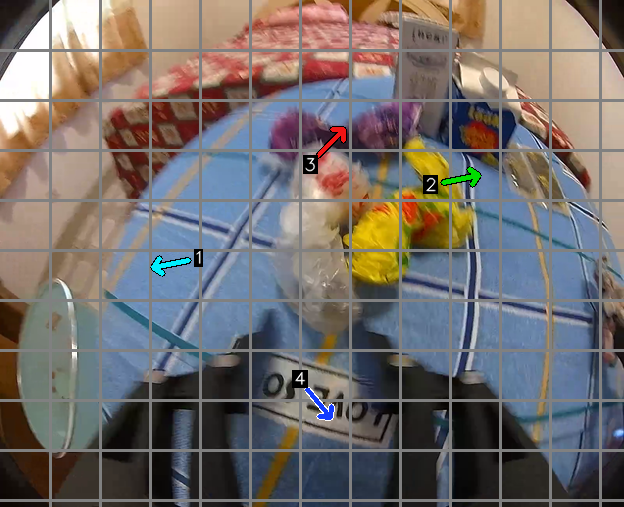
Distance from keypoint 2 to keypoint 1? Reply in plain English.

About 11.3 inches.

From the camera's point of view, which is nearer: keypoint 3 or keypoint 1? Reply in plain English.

The nearer one is keypoint 1.

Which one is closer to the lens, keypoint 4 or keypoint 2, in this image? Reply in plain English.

Should be keypoint 4.

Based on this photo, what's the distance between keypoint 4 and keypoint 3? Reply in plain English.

They're about 7.5 inches apart.

